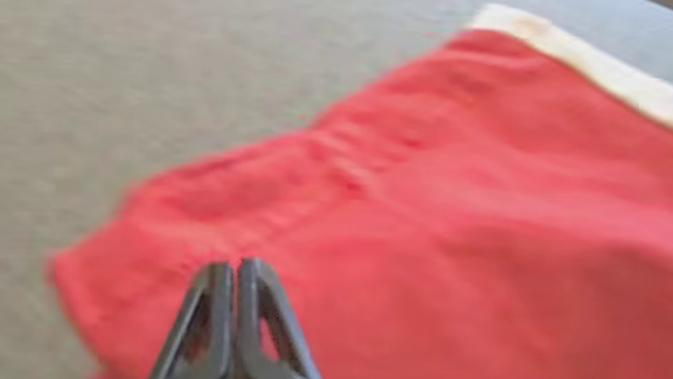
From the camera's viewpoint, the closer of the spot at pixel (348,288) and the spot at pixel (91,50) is the spot at pixel (348,288).
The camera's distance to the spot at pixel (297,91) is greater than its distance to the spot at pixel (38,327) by 0.068 metres.
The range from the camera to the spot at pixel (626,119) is 0.150 metres.
